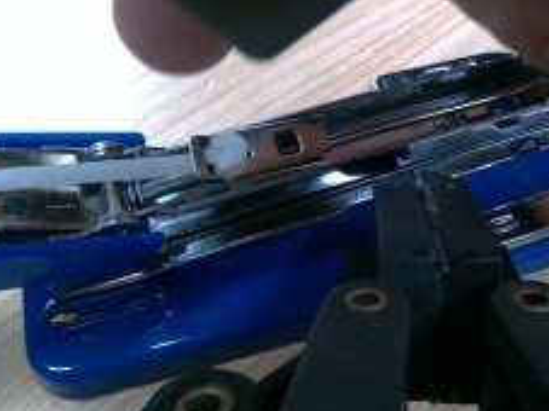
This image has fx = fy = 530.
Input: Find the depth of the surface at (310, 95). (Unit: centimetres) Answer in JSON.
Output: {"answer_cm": 15.3}
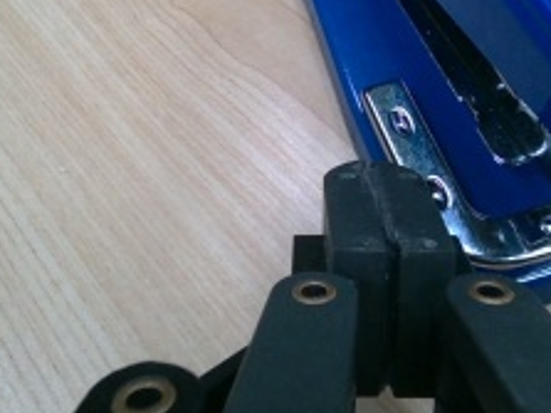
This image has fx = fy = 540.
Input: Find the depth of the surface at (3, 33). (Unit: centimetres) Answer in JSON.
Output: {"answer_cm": 16.5}
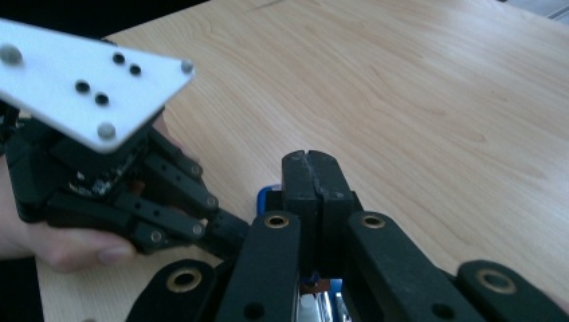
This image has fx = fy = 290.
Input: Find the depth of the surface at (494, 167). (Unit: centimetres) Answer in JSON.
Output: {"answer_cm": 23.7}
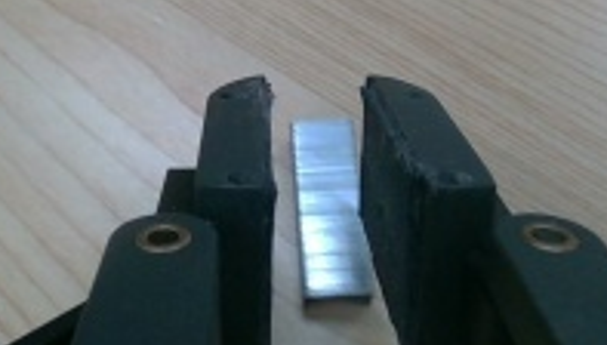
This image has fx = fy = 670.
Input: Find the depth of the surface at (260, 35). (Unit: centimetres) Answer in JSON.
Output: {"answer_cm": 15.5}
